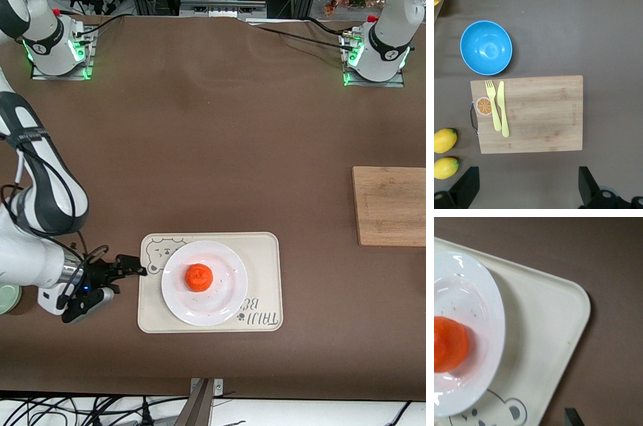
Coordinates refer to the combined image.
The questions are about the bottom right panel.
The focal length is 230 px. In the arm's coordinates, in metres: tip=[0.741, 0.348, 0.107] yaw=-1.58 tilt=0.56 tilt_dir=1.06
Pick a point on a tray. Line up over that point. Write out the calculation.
Tray: pixel (541, 324)
Spot straight below the gripper: (550, 394)
Error right in the image ≈ -0.007 m
Error up in the image ≈ 0.081 m
Image right, in the arm's axes = (cos(yaw), sin(yaw)) = (cos(-1.58), sin(-1.58)) = (-0.009, -1.000)
Image up, in the arm's axes = (-sin(yaw), cos(yaw)) = (1.000, -0.009)
Move = error right × image right + error up × image up = -0.007 × (-0.009, -1.000) + 0.081 × (1.000, -0.009) = (0.081, 0.006) m
Target = tip + move = (0.741, 0.348) + (0.081, 0.006) = (0.822, 0.354) m
Distance to move = √(0.081² + 0.006²) = 0.081 m
Already lined up (within 0.02 m)? 0.081 ≥ 0.02, so no
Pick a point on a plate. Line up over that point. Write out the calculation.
Plate: pixel (466, 288)
Spot straight below the gripper: (550, 394)
Error right in the image ≈ -0.124 m
Error up in the image ≈ 0.147 m
Image right, in the arm's axes = (cos(yaw), sin(yaw)) = (cos(-1.58), sin(-1.58)) = (-0.009, -1.000)
Image up, in the arm's axes = (-sin(yaw), cos(yaw)) = (1.000, -0.009)
Move = error right × image right + error up × image up = -0.124 × (-0.009, -1.000) + 0.147 × (1.000, -0.009) = (0.148, 0.123) m
Target = tip + move = (0.741, 0.348) + (0.148, 0.123) = (0.889, 0.471) m
Distance to move = √(0.148² + 0.123²) = 0.192 m
Already lined up (within 0.02 m)? 0.192 ≥ 0.02, so no
